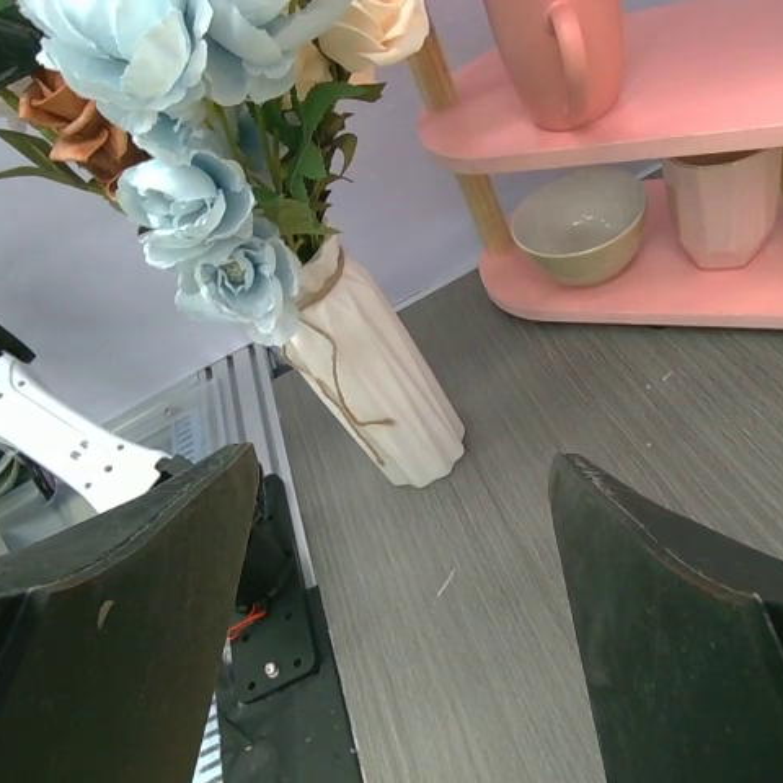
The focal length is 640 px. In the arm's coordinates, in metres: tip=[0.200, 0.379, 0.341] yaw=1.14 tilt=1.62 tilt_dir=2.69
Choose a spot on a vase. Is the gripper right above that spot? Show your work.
Vase: pixel (353, 349)
Where the gripper would land: (606, 775)
Offset right in the image: about -0.091 m
Offset up in the image: about 0.208 m
Image right, in the arm's axes = (cos(yaw), sin(yaw)) = (cos(1.14), sin(1.14)) = (0.418, 0.909)
Image up, in the arm's axes = (-sin(yaw), cos(yaw)) = (-0.909, 0.418)
Move = offset right * image right + offset up * image up = -0.091 * (0.418, 0.909) + 0.208 * (-0.909, 0.418) = (-0.227, 0.004) m
New position = tip + move = (0.200, 0.379) + (-0.227, 0.004) = (-0.027, 0.383) m
Length of the move = sqrt((-0.227)^2 + 0.004^2) = 0.227 m
Lined up (within 0.02 m)? 0.227 >= 0.02, so no
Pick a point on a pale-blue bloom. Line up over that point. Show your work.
Pale-blue bloom: pixel (193, 207)
Where the gripper would land: (606, 775)
Offset right in the image: about -0.089 m
Offset up in the image: about 0.144 m
Image right, in the arm's axes = (cos(yaw), sin(yaw)) = (cos(1.14), sin(1.14)) = (0.418, 0.909)
Image up, in the arm's axes = (-sin(yaw), cos(yaw)) = (-0.909, 0.418)
Move = offset right * image right + offset up * image up = -0.089 * (0.418, 0.909) + 0.144 * (-0.909, 0.418) = (-0.168, -0.021) m
New position = tip + move = (0.200, 0.379) + (-0.168, -0.021) = (0.032, 0.358) m
Length of the move = sqrt((-0.168)^2 + (-0.021)^2) = 0.169 m
Already lined up (within 0.02 m)? 0.169 >= 0.02, so no
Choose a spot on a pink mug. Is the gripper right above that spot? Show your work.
Pink mug: pixel (560, 48)
Where the gripper would land: (606, 775)
Offset right in the image: about 0.077 m, ignoring height (the point only appears left of the landing spot because of the viewpoint)
Offset up in the image: about 0.300 m
Image right, in the arm's axes = (cos(yaw), sin(yaw)) = (cos(1.14), sin(1.14)) = (0.418, 0.909)
Image up, in the arm's axes = (-sin(yaw), cos(yaw)) = (-0.909, 0.418)
Move = offset right * image right + offset up * image up = 0.077 * (0.418, 0.909) + 0.300 * (-0.909, 0.418) = (-0.241, 0.195) m
New position = tip + move = (0.200, 0.379) + (-0.241, 0.195) = (-0.041, 0.574) m
Length of the move = sqrt((-0.241)^2 + 0.195^2) = 0.310 m
Lined up (within 0.02 m)? 0.310 >= 0.02, so no
